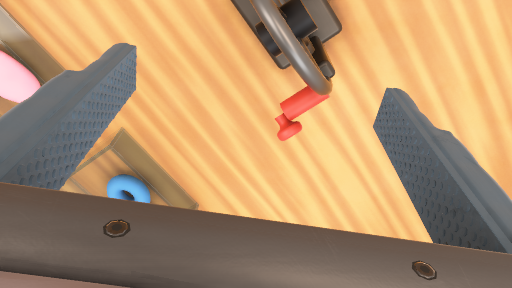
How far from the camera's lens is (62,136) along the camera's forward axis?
0.126 meters

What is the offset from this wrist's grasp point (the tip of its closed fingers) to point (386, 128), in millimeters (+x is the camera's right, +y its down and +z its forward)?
(62, 22, -12)

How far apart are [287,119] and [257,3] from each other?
91 millimetres

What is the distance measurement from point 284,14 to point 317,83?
0.174 ft

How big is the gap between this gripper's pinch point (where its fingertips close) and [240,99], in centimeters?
20.0

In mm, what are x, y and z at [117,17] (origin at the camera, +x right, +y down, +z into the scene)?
(-129, -118, 366)

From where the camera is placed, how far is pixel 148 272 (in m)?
0.064

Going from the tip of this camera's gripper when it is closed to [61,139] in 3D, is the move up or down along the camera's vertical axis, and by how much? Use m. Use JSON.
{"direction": "down", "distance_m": 0.028}

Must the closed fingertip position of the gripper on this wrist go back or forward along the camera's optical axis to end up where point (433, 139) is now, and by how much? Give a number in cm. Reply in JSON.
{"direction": "back", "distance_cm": 5.1}

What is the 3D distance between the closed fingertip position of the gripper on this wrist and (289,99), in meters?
0.083

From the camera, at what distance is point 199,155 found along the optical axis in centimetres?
44.0

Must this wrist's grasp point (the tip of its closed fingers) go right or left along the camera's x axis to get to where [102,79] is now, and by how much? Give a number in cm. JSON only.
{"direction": "left", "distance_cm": 6.3}

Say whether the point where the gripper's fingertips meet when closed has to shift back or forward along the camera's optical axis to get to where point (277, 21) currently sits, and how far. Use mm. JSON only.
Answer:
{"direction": "forward", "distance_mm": 23}

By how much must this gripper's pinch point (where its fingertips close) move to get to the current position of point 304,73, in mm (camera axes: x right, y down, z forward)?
(28, -14, 38)

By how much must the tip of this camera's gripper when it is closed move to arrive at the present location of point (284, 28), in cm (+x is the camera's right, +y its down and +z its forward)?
(1.4, -3.8, 2.3)

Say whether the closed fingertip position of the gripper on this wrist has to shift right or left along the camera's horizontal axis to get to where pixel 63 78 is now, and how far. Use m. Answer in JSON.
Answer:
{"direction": "left", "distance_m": 0.074}

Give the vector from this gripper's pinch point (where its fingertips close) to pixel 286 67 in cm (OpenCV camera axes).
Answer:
(2.7, -4.3, 16.7)

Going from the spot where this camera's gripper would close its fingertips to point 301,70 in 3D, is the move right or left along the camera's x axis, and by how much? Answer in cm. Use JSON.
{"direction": "right", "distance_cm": 2.6}

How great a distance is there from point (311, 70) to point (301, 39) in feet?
0.145

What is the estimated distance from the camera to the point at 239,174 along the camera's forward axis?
1.483ft
